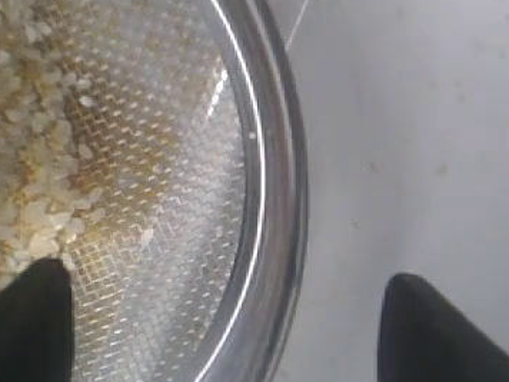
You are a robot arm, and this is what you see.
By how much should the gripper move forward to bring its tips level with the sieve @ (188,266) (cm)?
8.1 centimeters

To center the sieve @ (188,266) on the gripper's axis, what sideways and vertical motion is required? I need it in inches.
0.5 inches to the left; 1.1 inches down

